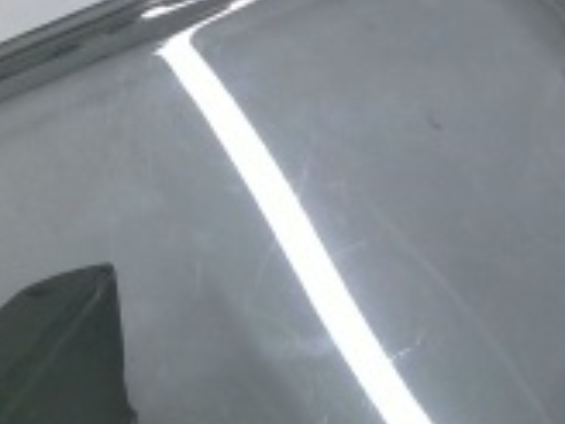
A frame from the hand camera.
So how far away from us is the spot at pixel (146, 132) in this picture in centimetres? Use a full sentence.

Relative to the camera, the spot at pixel (146, 132) sits at a depth of 13.1 centimetres.

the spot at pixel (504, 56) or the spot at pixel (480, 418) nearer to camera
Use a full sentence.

Comparing the spot at pixel (504, 56) with the spot at pixel (480, 418), the nearer to the camera is the spot at pixel (480, 418).

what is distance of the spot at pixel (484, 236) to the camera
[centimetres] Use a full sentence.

Looking through the camera, the spot at pixel (484, 236) is about 11.6 centimetres away.

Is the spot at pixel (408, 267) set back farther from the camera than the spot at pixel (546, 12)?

Nope

